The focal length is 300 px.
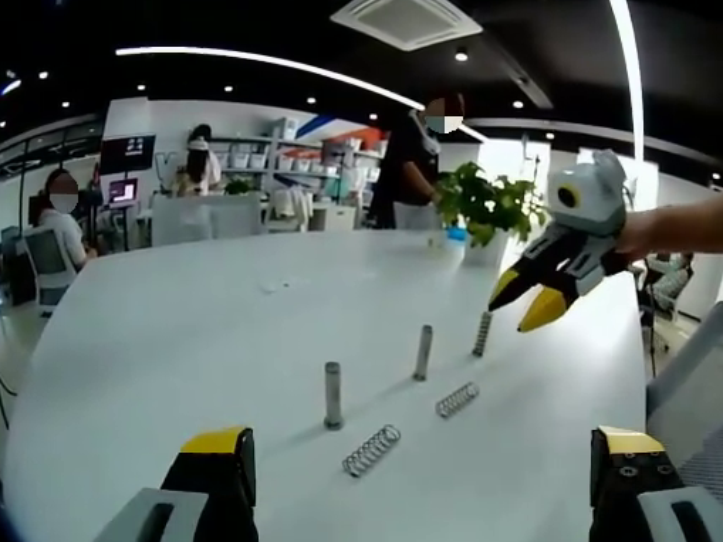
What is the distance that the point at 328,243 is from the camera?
3.426ft

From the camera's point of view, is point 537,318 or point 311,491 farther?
point 537,318

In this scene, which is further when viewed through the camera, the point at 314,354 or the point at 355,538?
the point at 314,354

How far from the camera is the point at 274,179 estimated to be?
4.660m

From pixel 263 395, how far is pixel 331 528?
147mm

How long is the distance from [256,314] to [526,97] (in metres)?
4.273

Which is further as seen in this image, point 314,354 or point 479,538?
point 314,354

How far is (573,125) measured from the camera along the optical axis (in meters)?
3.000

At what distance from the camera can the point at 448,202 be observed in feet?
3.056

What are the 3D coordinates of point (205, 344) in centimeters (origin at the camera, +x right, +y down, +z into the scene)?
(-19.5, 8.3, 32.7)

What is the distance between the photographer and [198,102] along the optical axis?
3.654 metres

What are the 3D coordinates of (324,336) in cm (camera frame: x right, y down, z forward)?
(-4.8, 8.3, 37.5)

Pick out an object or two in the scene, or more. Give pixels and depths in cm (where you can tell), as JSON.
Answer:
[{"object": "square air vent", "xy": [406, 13]}, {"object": "leafy potted plant", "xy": [492, 206], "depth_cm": 80.9}, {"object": "white table", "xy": [144, 322]}]

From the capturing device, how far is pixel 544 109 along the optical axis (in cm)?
320.6

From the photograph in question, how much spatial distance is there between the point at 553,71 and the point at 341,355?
3.647 metres

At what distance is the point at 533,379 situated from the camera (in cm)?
28.9

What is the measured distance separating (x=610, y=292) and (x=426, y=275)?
685mm

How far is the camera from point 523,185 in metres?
0.747
